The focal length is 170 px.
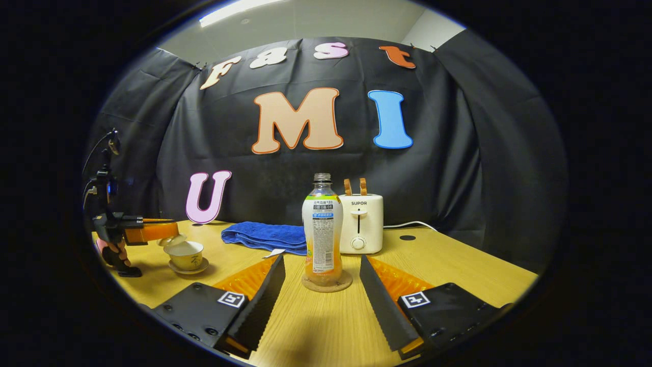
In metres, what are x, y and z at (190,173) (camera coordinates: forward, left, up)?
(0.693, 0.773, 0.089)

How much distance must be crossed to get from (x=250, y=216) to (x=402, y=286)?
0.76 metres

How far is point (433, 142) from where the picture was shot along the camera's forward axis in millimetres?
549

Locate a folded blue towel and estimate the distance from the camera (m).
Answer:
[265,236], 0.470 m

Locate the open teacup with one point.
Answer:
[186,254]

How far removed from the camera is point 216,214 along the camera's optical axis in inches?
25.50

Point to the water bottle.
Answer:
(321, 224)

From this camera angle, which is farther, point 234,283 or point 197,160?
point 197,160

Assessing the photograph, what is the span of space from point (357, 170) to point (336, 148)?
130 mm

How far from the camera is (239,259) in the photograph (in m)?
0.33

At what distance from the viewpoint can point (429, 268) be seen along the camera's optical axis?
0.26 metres

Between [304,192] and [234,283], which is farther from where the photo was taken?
[304,192]

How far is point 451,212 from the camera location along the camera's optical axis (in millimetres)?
543

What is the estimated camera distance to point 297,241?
1.460 ft

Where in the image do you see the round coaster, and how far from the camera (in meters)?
[327,283], 0.248 meters

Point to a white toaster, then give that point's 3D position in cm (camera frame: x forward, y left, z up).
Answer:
[360, 224], at (38.2, -8.5, -10.3)

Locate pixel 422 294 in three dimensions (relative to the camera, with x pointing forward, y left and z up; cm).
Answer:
(6.2, -5.6, -7.1)

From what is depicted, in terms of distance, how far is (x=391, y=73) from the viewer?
589mm

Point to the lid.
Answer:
(171, 239)

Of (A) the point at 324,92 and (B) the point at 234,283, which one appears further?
(A) the point at 324,92

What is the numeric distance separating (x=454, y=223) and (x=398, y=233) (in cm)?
29.5

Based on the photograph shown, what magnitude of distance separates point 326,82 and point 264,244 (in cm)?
79.8

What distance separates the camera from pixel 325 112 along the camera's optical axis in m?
0.63
